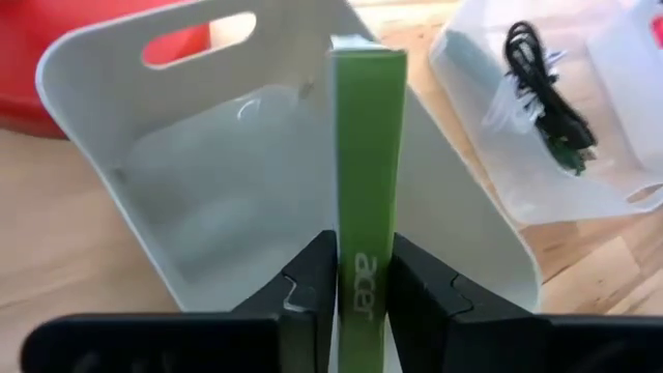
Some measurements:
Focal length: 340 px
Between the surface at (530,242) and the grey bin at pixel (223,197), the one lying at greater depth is the surface at (530,242).
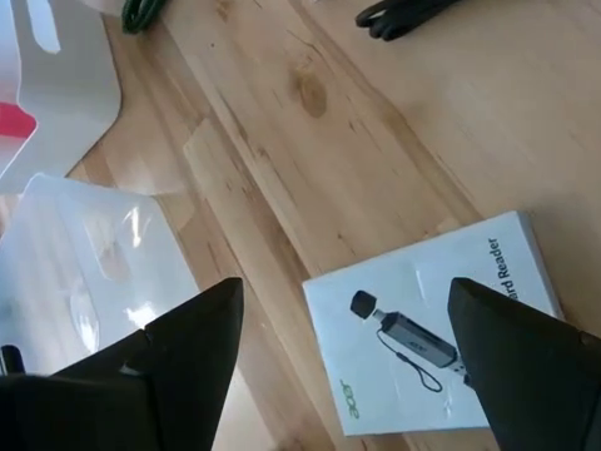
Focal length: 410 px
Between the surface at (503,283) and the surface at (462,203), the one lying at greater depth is the surface at (462,203).
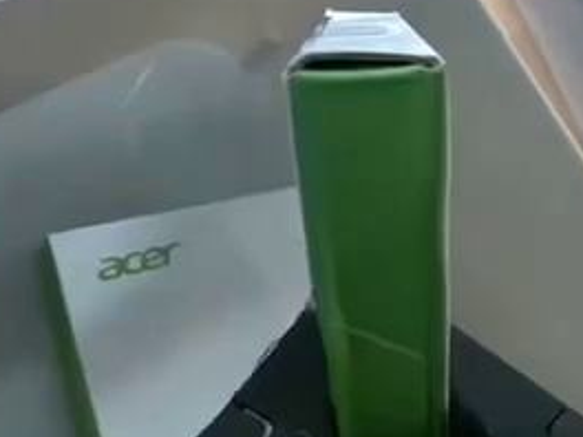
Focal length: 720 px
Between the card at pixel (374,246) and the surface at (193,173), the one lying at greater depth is the surface at (193,173).
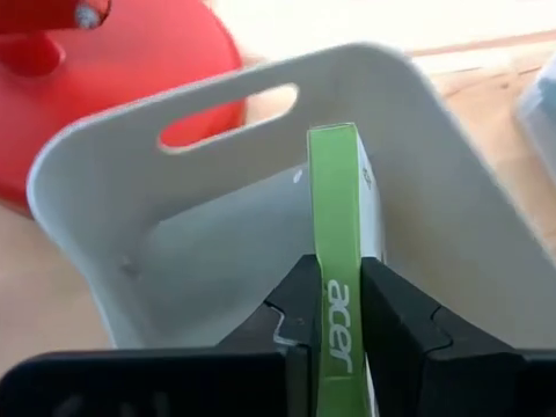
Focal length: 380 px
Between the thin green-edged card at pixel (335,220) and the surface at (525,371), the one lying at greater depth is the thin green-edged card at pixel (335,220).
